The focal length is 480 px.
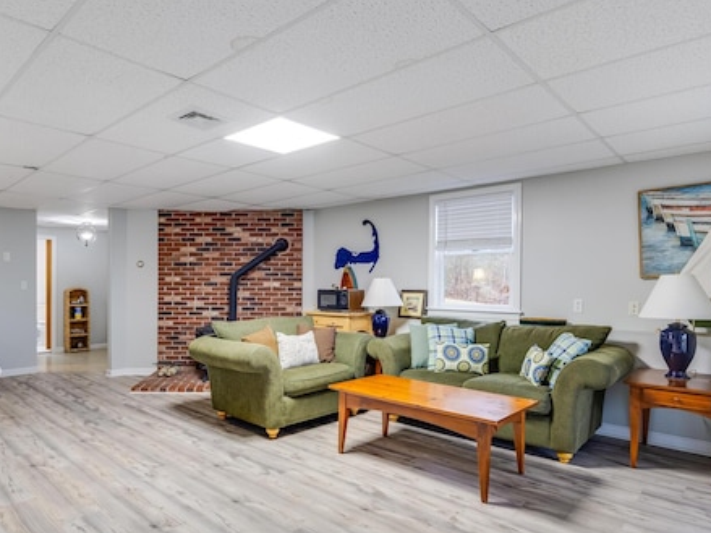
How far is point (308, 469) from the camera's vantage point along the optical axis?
3.12 metres

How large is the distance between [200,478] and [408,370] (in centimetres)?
215

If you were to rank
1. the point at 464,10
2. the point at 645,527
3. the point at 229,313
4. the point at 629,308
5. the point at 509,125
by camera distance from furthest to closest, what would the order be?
the point at 229,313 > the point at 629,308 > the point at 509,125 > the point at 645,527 > the point at 464,10

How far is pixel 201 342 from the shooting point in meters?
4.13

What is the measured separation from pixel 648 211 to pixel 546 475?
2297 mm

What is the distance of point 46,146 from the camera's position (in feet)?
10.7

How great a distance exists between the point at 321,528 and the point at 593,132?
9.74 feet

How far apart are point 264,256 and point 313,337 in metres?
2.16

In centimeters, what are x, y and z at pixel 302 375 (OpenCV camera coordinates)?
(-47, 93, 403)

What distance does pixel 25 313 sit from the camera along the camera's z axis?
5.90m

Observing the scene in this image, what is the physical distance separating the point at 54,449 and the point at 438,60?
3.54 metres

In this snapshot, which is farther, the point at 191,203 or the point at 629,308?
the point at 191,203

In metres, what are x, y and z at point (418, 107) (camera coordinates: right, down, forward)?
(0.34, -0.89, 2.84)

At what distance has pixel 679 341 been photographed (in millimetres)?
3515

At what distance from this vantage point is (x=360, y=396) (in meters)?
3.40

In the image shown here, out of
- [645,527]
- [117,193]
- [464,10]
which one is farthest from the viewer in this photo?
[117,193]

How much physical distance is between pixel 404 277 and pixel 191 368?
308 centimetres

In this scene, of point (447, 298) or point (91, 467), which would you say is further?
point (447, 298)

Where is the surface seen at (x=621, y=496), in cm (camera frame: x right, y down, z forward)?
(152, 135, 297)

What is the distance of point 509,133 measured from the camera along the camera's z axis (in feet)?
11.1

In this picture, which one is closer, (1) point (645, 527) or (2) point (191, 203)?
(1) point (645, 527)

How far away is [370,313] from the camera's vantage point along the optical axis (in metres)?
5.77

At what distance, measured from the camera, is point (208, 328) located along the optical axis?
20.1ft
